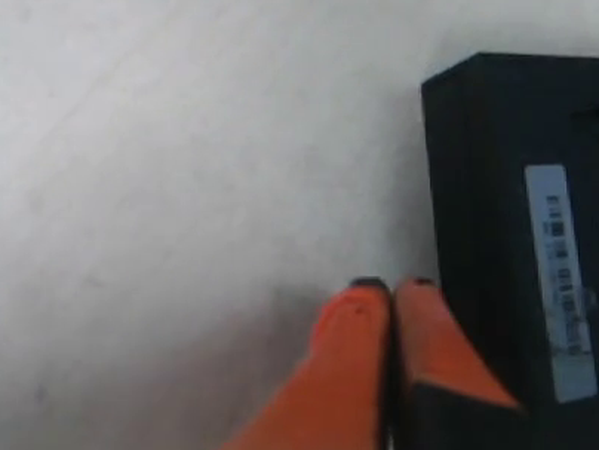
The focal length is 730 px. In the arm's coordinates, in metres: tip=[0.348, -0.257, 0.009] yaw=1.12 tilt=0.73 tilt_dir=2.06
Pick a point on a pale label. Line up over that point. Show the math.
Pale label: at (562, 281)
Where the gripper would land: (367, 328)
Gap right in the picture ≈ 0.022 m
Gap up in the picture ≈ 0.009 m
Picture right, in the arm's axes = (cos(yaw), sin(yaw)) = (cos(1.12), sin(1.12)) = (0.436, 0.900)
Picture up, in the arm's axes = (-sin(yaw), cos(yaw)) = (-0.900, 0.436)
Move = gap right · picture right + gap up · picture up = 0.022 · (0.436, 0.900) + 0.009 · (-0.900, 0.436) = (0.001, 0.024) m
New position = tip + move = (0.348, -0.257) + (0.001, 0.024) = (0.349, -0.233) m
Length of the move = √(0.001² + 0.024²) = 0.024 m
Lined up before the move (within 0.02 m)? 0.024 ≥ 0.02, so no
